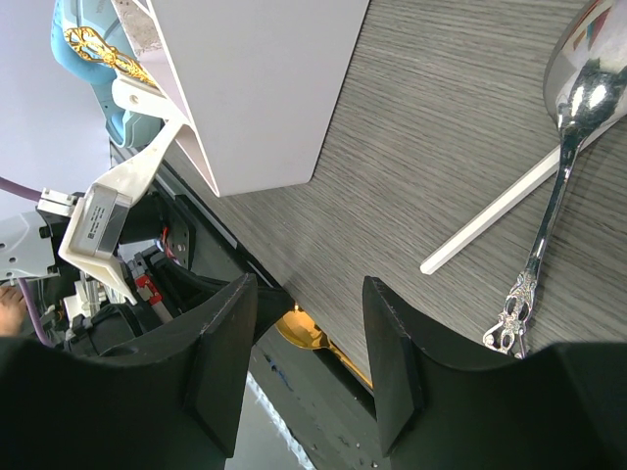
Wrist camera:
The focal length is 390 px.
Prompt: Tell me whether the jaws would still fall short of the white stick at <490, 220> once pushed 10 millimetres along their axis.
Response: Yep

Prompt: Going 90 millimetres along the direction the fingers point: short of the silver spoon at <576, 98> still?
Response: Nope

Prompt: Left/right offset of the silver spoon at <576, 98> with respect to the end effector? Don't use digits.
Response: Ninety-three millimetres right

Prompt: Would a move to the left bring the gripper in line with the white stick at <490, 220>?
Response: Nope

